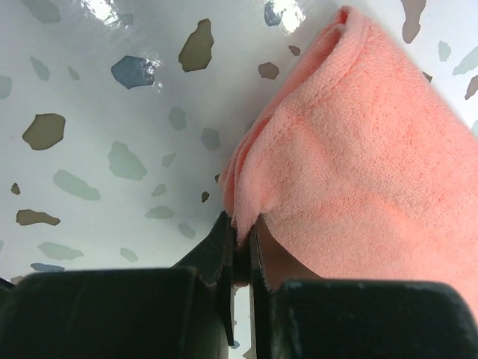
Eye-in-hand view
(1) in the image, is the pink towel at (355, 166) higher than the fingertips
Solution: Yes.
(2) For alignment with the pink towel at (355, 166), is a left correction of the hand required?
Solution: no
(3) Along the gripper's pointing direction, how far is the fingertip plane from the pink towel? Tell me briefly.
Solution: I'd say 0.7cm.
